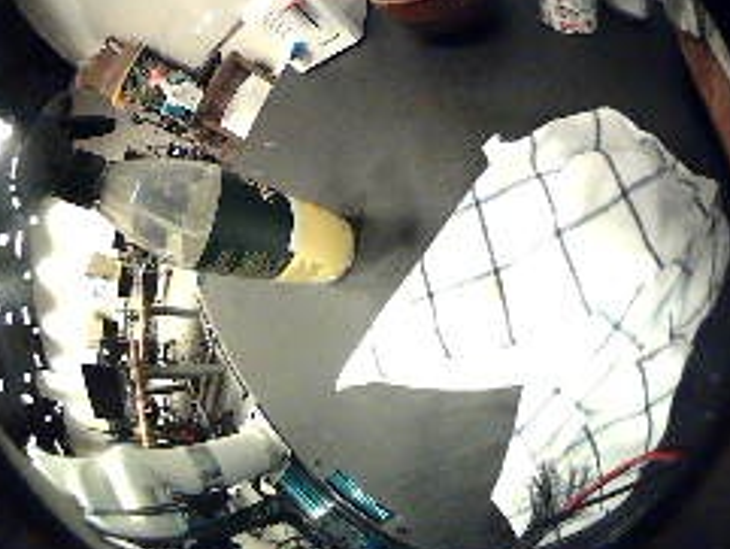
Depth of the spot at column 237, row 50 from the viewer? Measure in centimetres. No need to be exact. around 72 cm
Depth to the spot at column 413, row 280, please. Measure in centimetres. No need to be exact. around 20 cm
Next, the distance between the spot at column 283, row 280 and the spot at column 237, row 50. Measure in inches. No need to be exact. around 57 in
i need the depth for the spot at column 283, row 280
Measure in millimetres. around 200 mm
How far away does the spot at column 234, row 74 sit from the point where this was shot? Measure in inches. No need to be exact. around 28 in
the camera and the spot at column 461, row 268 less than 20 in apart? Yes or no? yes
